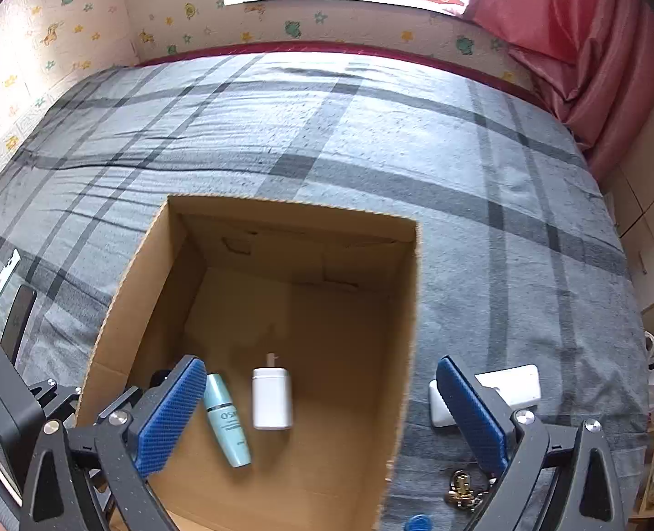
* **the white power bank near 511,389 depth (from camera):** 22 centimeters.
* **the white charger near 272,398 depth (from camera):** 20 centimeters.
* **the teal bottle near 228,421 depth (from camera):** 20 centimeters.
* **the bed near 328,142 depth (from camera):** 43 centimeters.
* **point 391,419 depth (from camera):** 16 centimeters.
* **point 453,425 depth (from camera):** 22 centimeters.
